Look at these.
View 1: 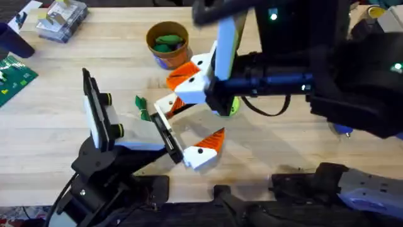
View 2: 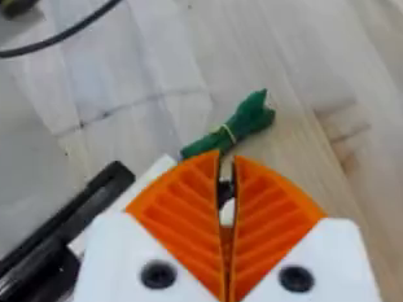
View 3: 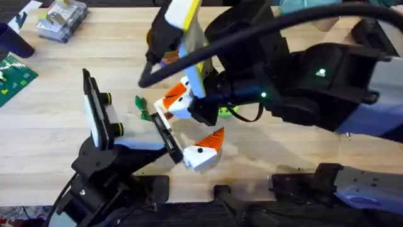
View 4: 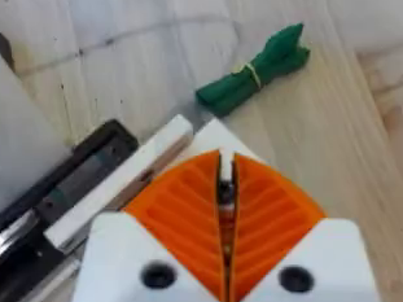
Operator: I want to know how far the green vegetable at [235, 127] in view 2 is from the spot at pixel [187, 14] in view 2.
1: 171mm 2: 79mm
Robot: 1
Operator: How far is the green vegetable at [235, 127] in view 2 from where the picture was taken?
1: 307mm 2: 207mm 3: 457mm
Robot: 3
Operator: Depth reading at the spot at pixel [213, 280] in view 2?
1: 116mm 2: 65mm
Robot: 1
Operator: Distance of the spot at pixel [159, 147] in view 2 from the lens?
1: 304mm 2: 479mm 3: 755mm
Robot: 2
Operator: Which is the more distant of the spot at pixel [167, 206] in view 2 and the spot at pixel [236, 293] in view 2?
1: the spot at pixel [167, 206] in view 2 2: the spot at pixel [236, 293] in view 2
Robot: 1
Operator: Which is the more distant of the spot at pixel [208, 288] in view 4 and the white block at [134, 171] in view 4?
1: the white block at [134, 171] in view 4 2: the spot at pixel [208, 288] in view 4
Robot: 1
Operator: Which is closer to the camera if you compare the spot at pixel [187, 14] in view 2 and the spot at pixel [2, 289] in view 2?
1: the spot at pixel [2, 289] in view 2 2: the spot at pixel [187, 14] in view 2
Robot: 1
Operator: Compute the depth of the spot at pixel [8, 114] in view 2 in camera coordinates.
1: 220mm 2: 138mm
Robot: 1
